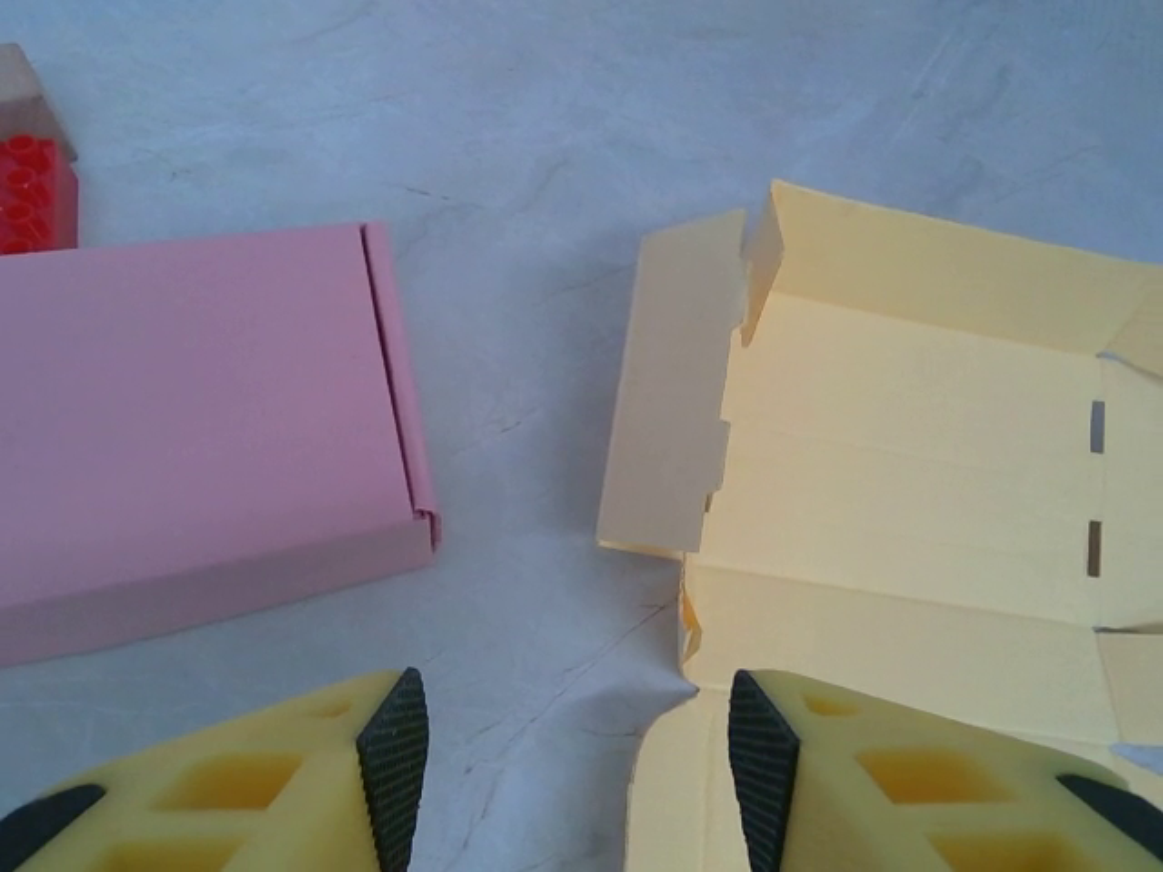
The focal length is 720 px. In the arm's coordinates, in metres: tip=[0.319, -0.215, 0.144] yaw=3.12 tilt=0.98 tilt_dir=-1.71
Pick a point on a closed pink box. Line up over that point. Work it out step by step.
Closed pink box: pixel (189, 427)
Spot straight below the gripper: (499, 781)
Offset right in the picture ~ -0.089 m
Offset up in the picture ~ 0.080 m
Picture right, in the arm's axes = (cos(yaw), sin(yaw)) = (cos(3.12), sin(3.12)) = (-1.000, 0.022)
Picture up, in the arm's axes = (-sin(yaw), cos(yaw)) = (-0.022, -1.000)
Move = offset right * picture right + offset up * picture up = -0.089 * (-1.000, 0.022) + 0.080 * (-0.022, -1.000) = (0.087, -0.082) m
Target = tip + move = (0.319, -0.215) + (0.087, -0.082) = (0.406, -0.297) m
Length of the move = sqrt(0.087**2 + (-0.082)**2) = 0.120 m
Lined up before the move (within 0.02 m)? 0.120 >= 0.02, so no
